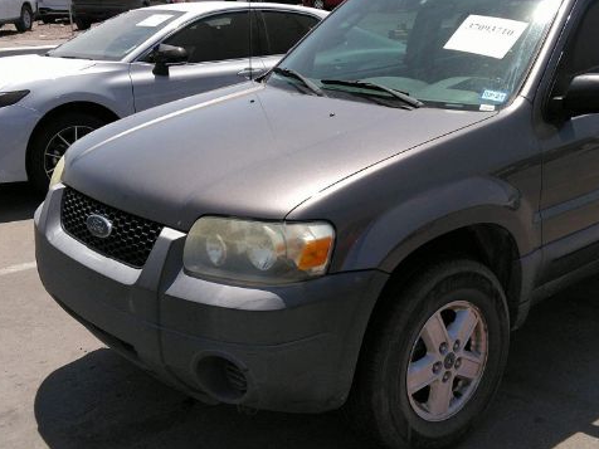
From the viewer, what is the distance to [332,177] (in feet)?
9.36

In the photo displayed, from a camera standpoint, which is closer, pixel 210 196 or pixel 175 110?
pixel 210 196

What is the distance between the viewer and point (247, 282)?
275cm

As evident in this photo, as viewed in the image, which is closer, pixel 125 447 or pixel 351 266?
pixel 351 266

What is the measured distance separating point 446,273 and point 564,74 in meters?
1.12

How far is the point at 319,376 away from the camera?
2782 mm

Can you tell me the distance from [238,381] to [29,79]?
4.59 meters

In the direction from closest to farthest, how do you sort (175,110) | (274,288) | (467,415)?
(274,288)
(467,415)
(175,110)

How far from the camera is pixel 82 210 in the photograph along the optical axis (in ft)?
11.1

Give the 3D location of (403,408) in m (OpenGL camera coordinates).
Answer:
(0.37, -0.65, -3.00)

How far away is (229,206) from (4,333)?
2161 millimetres

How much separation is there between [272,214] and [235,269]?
0.72ft

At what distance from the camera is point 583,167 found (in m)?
3.54

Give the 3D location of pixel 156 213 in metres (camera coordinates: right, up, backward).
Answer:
(-0.49, 0.04, -2.98)

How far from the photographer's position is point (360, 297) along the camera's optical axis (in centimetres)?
276

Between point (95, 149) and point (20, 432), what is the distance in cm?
119

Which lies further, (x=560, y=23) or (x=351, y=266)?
(x=560, y=23)

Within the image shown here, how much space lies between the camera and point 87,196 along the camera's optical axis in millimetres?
3348

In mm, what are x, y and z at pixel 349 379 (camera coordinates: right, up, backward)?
(168, -516, -2842)

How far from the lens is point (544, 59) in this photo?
3.43m

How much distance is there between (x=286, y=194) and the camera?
2.81 m

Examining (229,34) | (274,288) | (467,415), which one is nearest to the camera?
(274,288)

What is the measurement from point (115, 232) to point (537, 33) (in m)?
1.93
